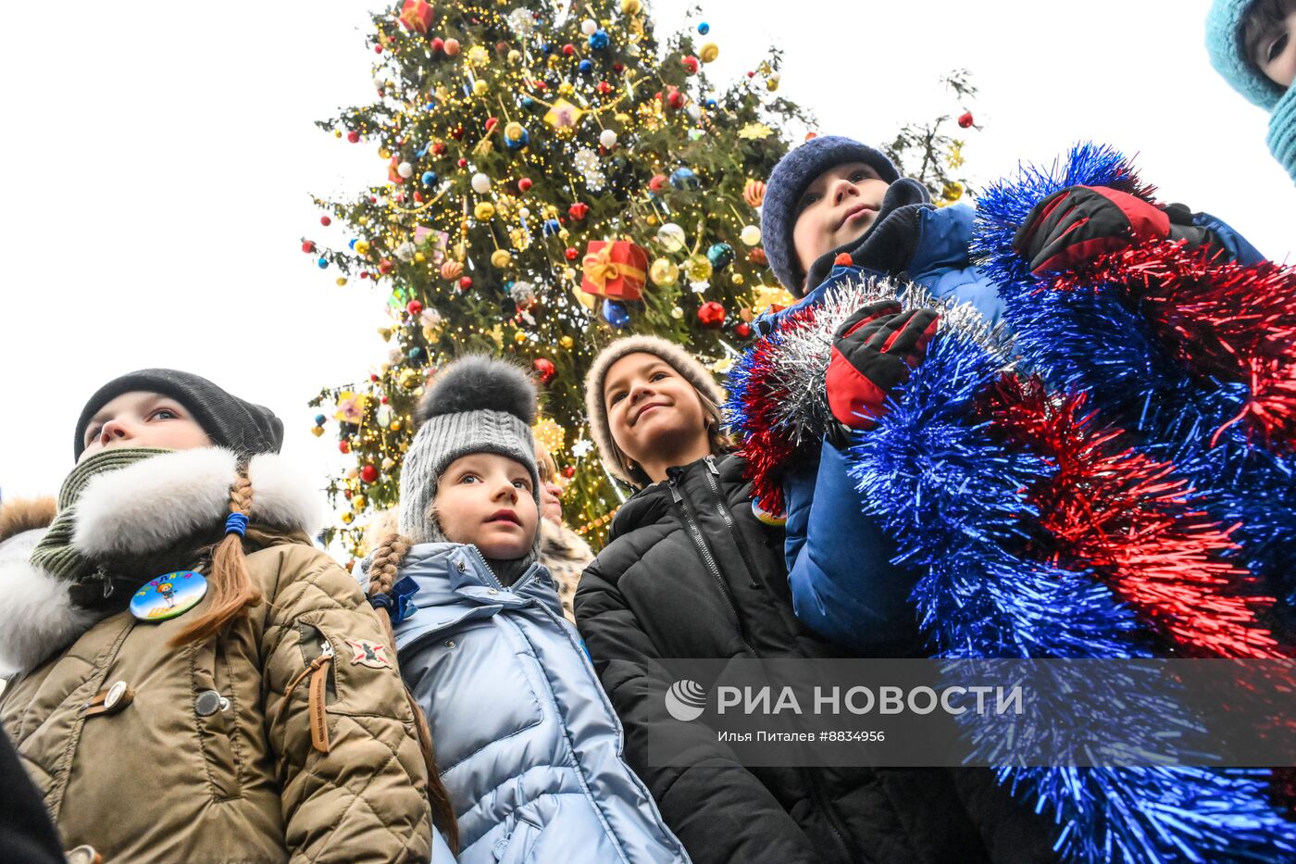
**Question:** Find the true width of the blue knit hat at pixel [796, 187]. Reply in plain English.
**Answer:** Maybe 18.9 centimetres.

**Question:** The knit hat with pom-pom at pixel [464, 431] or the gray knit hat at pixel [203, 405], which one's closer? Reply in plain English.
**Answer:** Pretty sure it's the gray knit hat.

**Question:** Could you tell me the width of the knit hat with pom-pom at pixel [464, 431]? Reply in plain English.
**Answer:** It's about 20.1 centimetres across.

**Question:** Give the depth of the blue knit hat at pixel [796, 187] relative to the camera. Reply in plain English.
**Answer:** Close to 108.6 centimetres.

